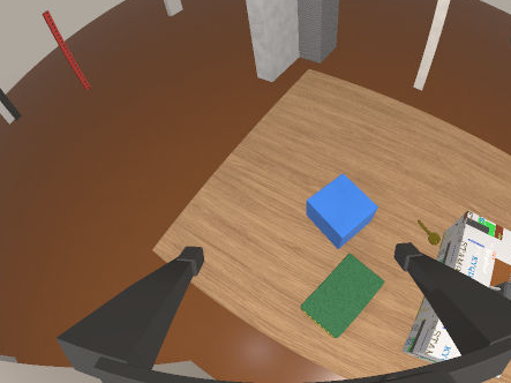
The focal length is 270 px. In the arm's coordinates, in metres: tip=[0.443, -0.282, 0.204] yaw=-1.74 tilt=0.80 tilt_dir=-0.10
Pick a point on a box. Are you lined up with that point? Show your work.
Box: pixel (340, 210)
Going straight down, the gripper lands at: (301, 305)
Offset right in the image ≈ 0.059 m
Offset up in the image ≈ 0.124 m
Image right, in the arm's axes = (cos(yaw), sin(yaw)) = (cos(-1.74), sin(-1.74)) = (-0.168, -0.986)
Image up, in the arm's axes = (-sin(yaw), cos(yaw)) = (0.986, -0.168)
Move = offset right × image right + offset up × image up = 0.059 × (-0.168, -0.986) + 0.124 × (0.986, -0.168) = (0.112, -0.079) m
Target = tip + move = (0.443, -0.282) + (0.112, -0.079) = (0.555, -0.361) m
Distance to move = √(0.112² + (-0.079)²) = 0.137 m
Lined up (within 0.02 m)? 0.137 ≥ 0.02, so no
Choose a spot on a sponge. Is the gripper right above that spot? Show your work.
Sponge: pixel (341, 295)
Going straight down, the gripper lands at: (301, 305)
Offset right in the image ≈ 0.053 m
Offset up in the image ≈ 0.006 m
Image right, in the arm's axes = (cos(yaw), sin(yaw)) = (cos(-1.74), sin(-1.74)) = (-0.168, -0.986)
Image up, in the arm's axes = (-sin(yaw), cos(yaw)) = (0.986, -0.168)
Move = offset right × image right + offset up × image up = 0.053 × (-0.168, -0.986) + 0.006 × (0.986, -0.168) = (-0.003, -0.053) m
Target = tip + move = (0.443, -0.282) + (-0.003, -0.053) = (0.440, -0.335) m
Distance to move = √((-0.003)² + (-0.053)²) = 0.053 m
Lined up (within 0.02 m)? 0.053 ≥ 0.02, so no
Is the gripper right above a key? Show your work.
Key: pixel (431, 235)
Going straight down, the gripper lands at: (301, 305)
Offset right in the image ≈ 0.218 m
Offset up in the image ≈ 0.091 m
Image right, in the arm's axes = (cos(yaw), sin(yaw)) = (cos(-1.74), sin(-1.74)) = (-0.168, -0.986)
Image up, in the arm's axes = (-sin(yaw), cos(yaw)) = (0.986, -0.168)
Move = offset right × image right + offset up × image up = 0.218 × (-0.168, -0.986) + 0.091 × (0.986, -0.168) = (0.053, -0.230) m
Target = tip + move = (0.443, -0.282) + (0.053, -0.230) = (0.496, -0.512) m
Distance to move = √(0.053² + (-0.230)²) = 0.236 m
Lined up (within 0.02 m)? 0.236 ≥ 0.02, so no
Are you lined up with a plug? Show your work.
Plug: pixel (507, 290)
Going straight down, the gripper lands at: (301, 305)
Offset right in the image ≈ 0.247 m
Offset up in the image ≈ -0.031 m, ignoring height (the point only appears above the landing spot because of the viewpoint)
Image right, in the arm's axes = (cos(yaw), sin(yaw)) = (cos(-1.74), sin(-1.74)) = (-0.168, -0.986)
Image up, in the arm's axes = (-sin(yaw), cos(yaw)) = (0.986, -0.168)
Move = offset right × image right + offset up × image up = 0.247 × (-0.168, -0.986) + (-0.031) × (0.986, -0.168) = (-0.072, -0.238) m
Target = tip + move = (0.443, -0.282) + (-0.072, -0.238) = (0.371, -0.520) m
Distance to move = √((-0.072)² + (-0.238)²) = 0.249 m
Lined up (within 0.02 m)? 0.249 ≥ 0.02, so no
